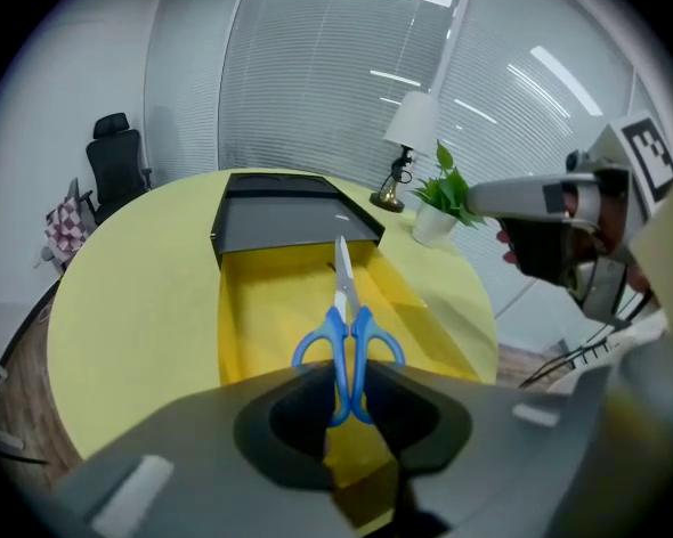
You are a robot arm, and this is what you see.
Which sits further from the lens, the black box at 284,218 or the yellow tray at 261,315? the black box
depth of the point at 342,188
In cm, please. 62.8 cm
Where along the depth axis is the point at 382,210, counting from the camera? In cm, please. 53.4 cm
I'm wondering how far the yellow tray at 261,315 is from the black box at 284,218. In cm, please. 12.9 cm
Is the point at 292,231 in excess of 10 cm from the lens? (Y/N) Y
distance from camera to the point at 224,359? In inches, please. 3.9 in
